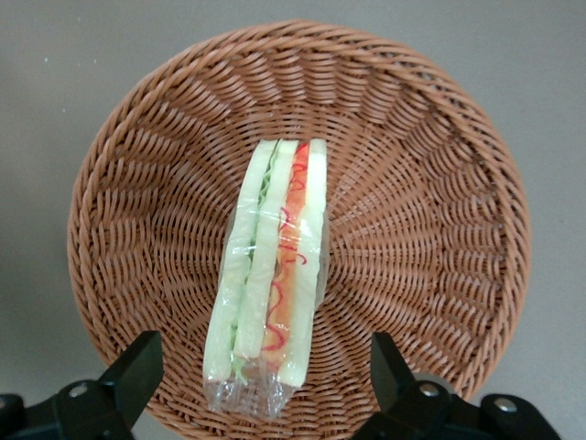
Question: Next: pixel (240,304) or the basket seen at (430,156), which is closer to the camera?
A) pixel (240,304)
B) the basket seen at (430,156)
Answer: A

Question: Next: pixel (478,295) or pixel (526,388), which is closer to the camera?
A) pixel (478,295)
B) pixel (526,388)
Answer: A

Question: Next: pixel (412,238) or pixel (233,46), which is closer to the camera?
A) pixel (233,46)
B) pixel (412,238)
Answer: A

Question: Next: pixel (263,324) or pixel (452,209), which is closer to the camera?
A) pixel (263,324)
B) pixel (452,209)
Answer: A

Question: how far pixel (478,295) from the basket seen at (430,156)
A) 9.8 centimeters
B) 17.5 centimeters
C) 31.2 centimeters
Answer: A

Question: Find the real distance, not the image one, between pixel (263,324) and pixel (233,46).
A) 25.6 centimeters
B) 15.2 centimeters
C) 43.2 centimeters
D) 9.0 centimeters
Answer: B

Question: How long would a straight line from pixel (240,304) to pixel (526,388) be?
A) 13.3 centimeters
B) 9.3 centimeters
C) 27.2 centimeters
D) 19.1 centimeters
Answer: C

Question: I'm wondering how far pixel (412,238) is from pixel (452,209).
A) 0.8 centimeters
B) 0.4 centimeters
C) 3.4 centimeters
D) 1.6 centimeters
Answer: C

